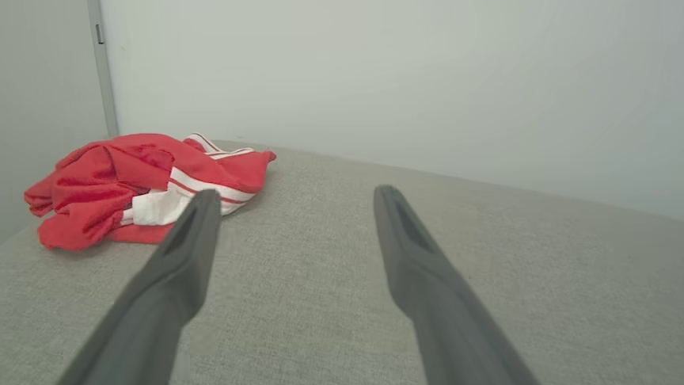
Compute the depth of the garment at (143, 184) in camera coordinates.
It's 0.348 m away.
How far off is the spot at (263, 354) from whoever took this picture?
0.249 m, roughly.
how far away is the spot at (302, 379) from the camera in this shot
Looks like 0.239 m.
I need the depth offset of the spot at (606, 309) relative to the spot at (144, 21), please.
I'd say -0.351 m.
